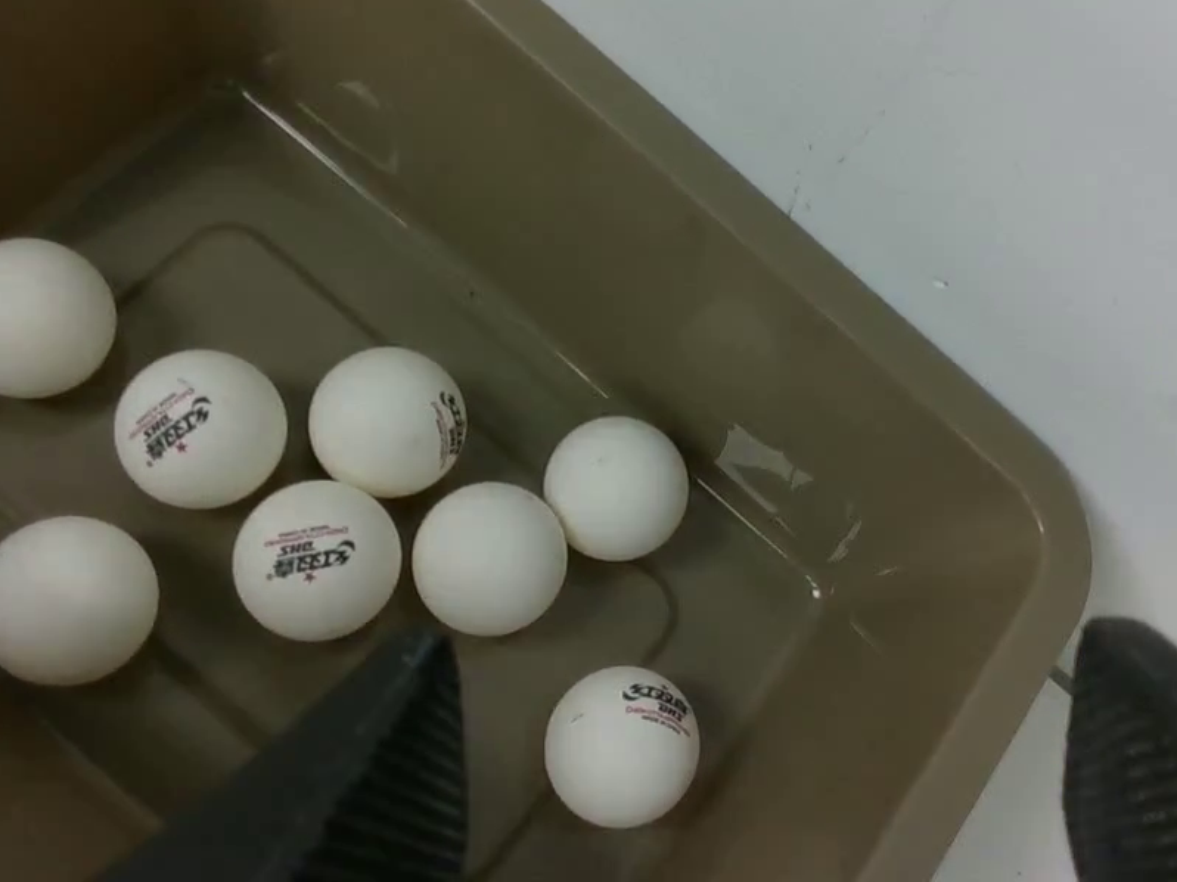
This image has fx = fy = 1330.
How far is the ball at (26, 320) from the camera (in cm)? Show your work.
Physical size ≈ 3.7 cm
Opposite edges: (26, 238), (26, 397)
Size in pixels = 397 - 238 = 159 px
Distance = focal length * physical size / size in pixels = 1330 * 3.7 / 159 = 30.9 cm
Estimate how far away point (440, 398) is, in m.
0.330
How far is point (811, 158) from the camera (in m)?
0.308
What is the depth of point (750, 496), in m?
0.378
